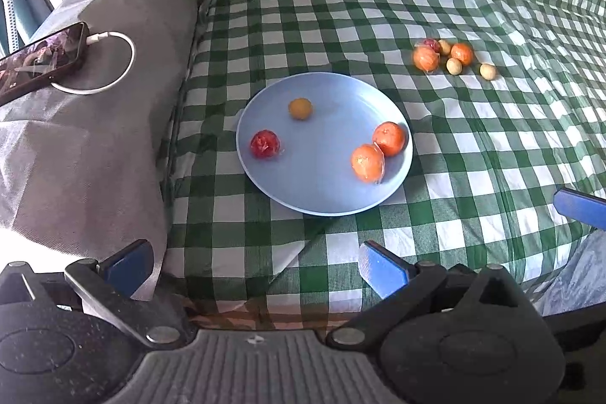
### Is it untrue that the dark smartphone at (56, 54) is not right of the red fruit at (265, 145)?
no

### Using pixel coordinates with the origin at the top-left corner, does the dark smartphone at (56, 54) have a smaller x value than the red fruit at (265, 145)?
yes

